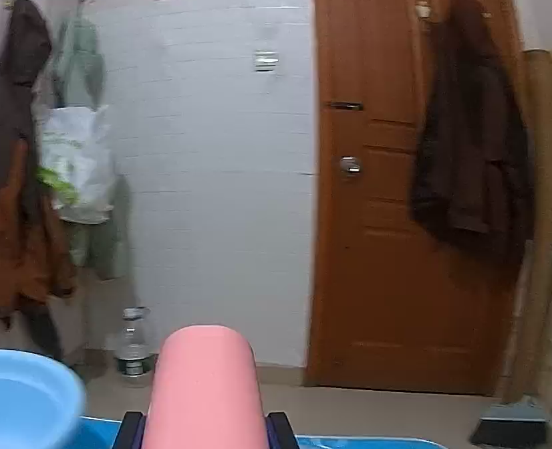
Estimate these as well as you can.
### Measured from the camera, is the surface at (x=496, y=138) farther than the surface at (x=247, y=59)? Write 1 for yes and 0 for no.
0

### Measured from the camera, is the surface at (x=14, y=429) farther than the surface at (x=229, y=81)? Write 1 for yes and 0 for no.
0

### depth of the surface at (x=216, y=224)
~1.59 metres

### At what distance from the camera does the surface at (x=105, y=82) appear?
~1.56 metres

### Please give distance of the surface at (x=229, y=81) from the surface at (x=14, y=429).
~1.44 metres

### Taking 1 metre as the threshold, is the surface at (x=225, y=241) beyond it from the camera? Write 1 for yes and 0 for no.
1

